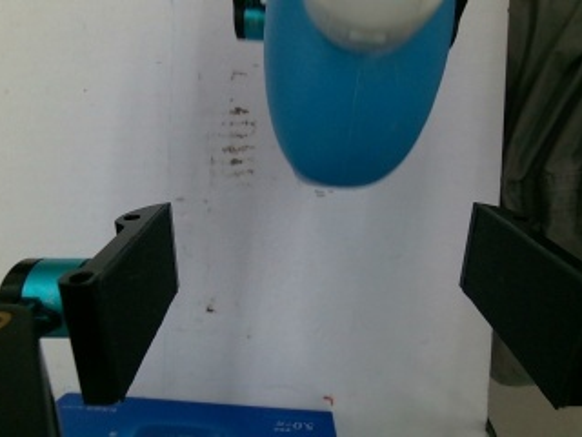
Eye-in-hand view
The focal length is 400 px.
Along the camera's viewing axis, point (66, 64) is 35.3 centimetres out.
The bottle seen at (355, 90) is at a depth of 10.2 centimetres.
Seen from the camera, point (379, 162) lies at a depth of 12.0 centimetres.
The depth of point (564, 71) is 37.8 centimetres.
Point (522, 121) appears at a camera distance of 39.6 centimetres.
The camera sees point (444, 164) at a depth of 35.9 centimetres.
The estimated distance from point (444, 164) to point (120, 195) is 29.4 centimetres.
